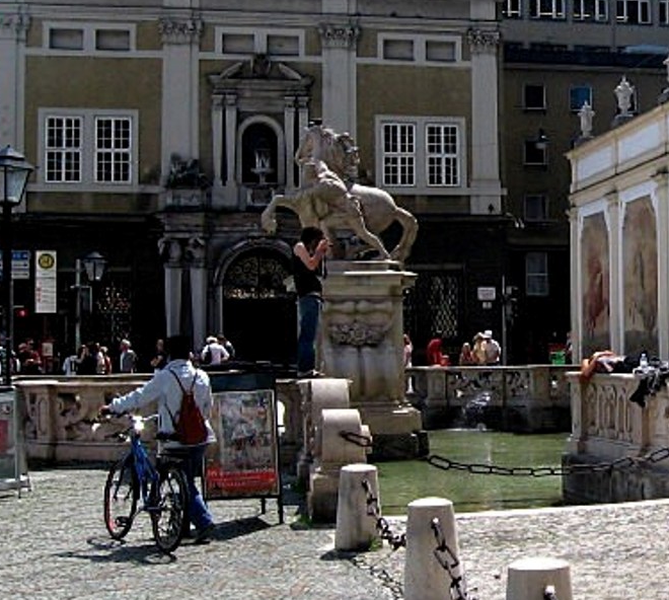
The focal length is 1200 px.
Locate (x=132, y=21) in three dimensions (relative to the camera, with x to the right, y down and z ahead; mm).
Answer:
(-7238, -9963, 43413)

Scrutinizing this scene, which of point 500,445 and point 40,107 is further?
point 40,107

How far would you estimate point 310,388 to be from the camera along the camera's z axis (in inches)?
471

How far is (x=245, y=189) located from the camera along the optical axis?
43.3 m

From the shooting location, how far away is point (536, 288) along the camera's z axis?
168 ft

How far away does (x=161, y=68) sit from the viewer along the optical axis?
143ft

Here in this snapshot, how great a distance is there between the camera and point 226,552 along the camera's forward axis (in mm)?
9529

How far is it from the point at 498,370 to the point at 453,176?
22192 millimetres

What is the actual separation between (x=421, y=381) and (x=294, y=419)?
9.15m

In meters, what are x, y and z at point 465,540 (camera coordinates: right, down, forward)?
(1.02, 1.87, 9.28)

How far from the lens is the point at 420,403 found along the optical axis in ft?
79.0

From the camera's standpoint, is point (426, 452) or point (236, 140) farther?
point (236, 140)

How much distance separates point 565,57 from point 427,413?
3304 centimetres

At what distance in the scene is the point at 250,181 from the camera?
43909mm

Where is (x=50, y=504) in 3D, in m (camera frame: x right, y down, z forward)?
(-3.02, 2.17, 12.83)

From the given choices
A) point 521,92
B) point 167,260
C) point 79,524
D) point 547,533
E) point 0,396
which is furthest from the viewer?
point 521,92

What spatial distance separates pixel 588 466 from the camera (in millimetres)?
11950

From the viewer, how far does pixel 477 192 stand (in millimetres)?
44964

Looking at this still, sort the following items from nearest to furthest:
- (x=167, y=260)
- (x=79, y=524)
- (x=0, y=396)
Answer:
1. (x=79, y=524)
2. (x=0, y=396)
3. (x=167, y=260)

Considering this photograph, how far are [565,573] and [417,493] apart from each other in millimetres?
8179

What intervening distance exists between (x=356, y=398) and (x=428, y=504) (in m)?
8.64

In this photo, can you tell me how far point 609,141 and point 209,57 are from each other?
14978 mm
